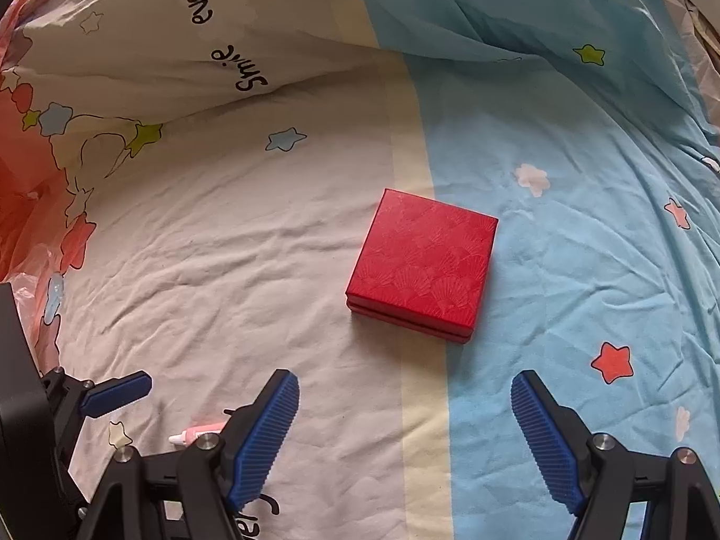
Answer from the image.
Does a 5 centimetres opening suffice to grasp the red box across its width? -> no
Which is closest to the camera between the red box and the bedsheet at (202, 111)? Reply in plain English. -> Looking at the red box and the bedsheet, what sits nearer the lens is the red box.
